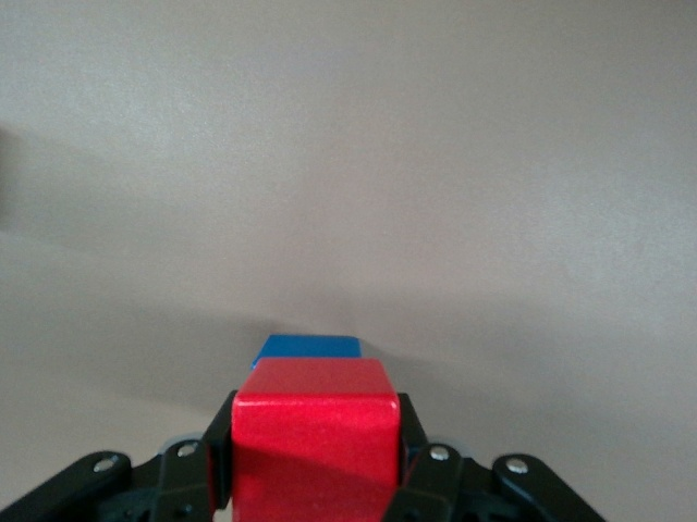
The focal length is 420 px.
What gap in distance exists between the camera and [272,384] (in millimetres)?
137

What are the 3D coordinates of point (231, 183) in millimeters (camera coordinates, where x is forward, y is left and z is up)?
(221, 63, 42)

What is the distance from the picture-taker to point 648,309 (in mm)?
234

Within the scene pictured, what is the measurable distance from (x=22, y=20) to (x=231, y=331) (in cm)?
18.8

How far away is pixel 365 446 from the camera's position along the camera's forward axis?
0.128 meters

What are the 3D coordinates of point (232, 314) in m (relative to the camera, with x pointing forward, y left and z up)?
(0.227, 0.064, -0.028)

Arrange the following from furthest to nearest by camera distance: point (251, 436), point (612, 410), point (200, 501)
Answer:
point (612, 410)
point (251, 436)
point (200, 501)

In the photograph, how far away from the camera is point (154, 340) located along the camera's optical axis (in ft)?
0.745

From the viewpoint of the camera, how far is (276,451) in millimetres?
127

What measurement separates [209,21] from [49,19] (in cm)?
7.9

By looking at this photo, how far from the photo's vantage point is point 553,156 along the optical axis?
22.5 cm

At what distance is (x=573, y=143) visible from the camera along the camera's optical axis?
224mm

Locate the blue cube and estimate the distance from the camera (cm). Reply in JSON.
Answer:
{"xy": [305, 346], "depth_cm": 21.2}

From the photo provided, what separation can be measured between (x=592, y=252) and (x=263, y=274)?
0.181 meters

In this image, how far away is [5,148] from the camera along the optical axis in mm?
215

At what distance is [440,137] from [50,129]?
0.663 feet

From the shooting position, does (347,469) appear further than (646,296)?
No

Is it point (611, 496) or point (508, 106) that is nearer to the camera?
point (508, 106)
